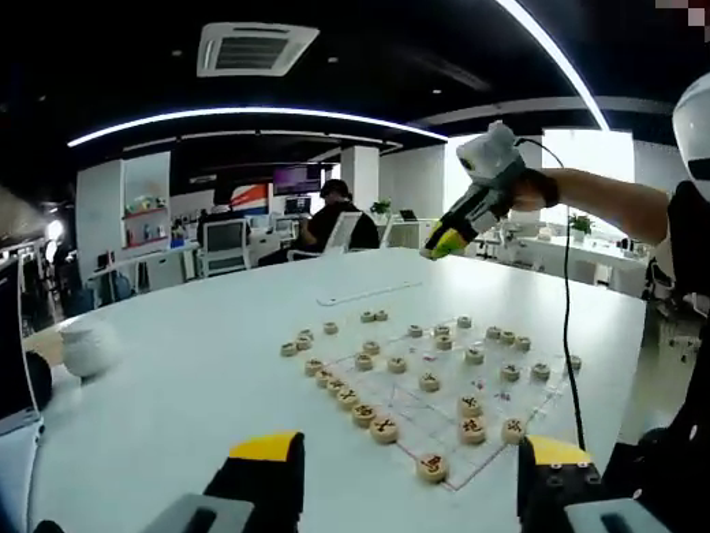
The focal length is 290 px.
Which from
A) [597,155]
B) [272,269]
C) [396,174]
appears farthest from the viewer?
[396,174]

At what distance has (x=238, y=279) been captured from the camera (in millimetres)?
950

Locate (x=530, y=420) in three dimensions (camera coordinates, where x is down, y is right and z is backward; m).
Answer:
(0.156, 0.177, -0.223)

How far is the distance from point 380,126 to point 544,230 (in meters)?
4.175

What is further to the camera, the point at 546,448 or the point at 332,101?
the point at 332,101

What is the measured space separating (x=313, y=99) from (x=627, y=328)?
4.599 m

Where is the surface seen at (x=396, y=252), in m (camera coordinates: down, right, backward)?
(-0.066, 0.190, -1.314)

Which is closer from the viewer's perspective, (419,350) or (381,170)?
(419,350)

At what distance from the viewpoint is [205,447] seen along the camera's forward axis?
22.1cm

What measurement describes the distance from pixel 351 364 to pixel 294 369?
8.0cm

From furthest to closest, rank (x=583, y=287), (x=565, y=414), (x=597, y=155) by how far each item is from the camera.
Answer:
(x=597, y=155) > (x=583, y=287) > (x=565, y=414)

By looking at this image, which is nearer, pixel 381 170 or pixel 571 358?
pixel 571 358

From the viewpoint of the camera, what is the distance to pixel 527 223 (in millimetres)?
3982

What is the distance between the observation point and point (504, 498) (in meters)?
0.143

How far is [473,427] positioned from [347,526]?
0.483ft

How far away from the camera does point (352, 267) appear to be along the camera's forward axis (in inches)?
39.64

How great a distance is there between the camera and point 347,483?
0.185 m

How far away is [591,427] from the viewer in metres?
0.185

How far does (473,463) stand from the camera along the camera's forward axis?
0.187m

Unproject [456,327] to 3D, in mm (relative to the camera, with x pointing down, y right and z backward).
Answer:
(106, 178, -475)

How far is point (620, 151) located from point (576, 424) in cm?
485.6

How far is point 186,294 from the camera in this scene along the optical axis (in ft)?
2.650

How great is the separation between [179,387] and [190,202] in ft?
20.597
